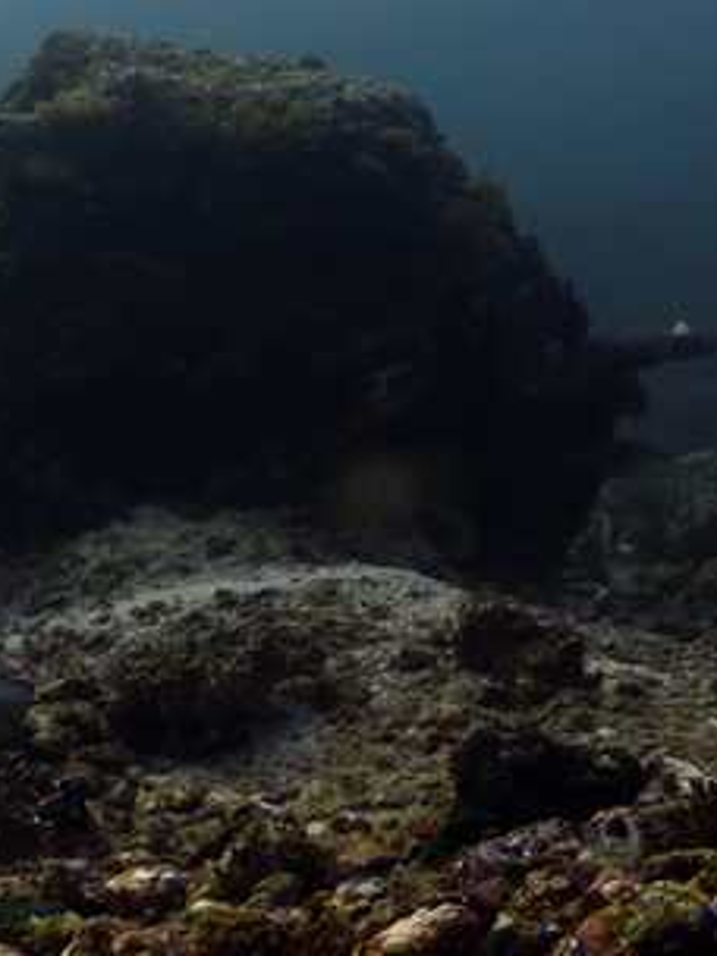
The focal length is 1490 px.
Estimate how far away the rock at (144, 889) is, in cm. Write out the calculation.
Edge pixels: (102, 889), (188, 889)
Real size ≈ 30.3 cm
Apparent size = 188 - 102 = 86 px
Depth = focal length × real size / apparent size = 1490 × 30.3 / 86 = 525.0 cm
